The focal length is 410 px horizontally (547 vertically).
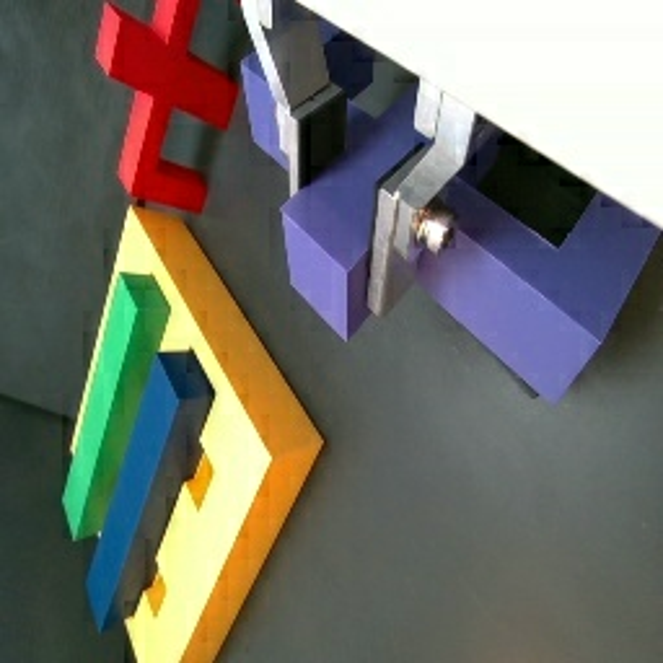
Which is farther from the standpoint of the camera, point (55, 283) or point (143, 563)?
point (55, 283)

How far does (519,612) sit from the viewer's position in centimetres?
20.5

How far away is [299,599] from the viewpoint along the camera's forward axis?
30.2cm

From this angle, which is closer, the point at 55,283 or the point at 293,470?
the point at 293,470

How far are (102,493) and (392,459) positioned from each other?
0.891ft

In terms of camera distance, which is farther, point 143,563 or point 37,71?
point 37,71

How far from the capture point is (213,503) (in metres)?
0.28

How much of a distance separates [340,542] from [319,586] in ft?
0.11

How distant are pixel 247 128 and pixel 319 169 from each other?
21.0cm

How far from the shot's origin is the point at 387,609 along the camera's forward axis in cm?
25.4

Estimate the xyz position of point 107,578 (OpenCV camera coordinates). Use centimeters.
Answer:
(-17.5, 14.9, 32.6)

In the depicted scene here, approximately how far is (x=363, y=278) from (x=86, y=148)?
0.40 meters

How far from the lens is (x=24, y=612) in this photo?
402 millimetres

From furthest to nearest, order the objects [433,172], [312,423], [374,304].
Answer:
[312,423] → [374,304] → [433,172]

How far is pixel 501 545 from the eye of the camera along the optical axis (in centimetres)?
21.1

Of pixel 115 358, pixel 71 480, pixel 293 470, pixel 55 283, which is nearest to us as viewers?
pixel 293 470

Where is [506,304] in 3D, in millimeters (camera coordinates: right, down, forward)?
(62, -8, 137)

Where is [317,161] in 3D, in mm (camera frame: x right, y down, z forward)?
(-2, -49, 153)

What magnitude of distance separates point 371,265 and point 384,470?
14.3cm

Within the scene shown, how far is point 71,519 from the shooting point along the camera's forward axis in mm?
373

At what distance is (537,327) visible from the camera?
132mm

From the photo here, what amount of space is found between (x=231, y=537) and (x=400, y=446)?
0.12 metres

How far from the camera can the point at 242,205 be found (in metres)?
0.34
